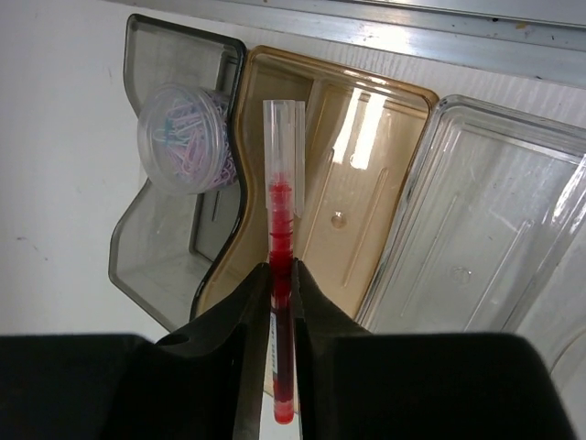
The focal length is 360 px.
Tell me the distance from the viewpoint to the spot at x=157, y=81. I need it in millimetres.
195
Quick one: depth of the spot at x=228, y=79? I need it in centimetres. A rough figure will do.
23
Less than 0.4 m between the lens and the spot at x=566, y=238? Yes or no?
yes
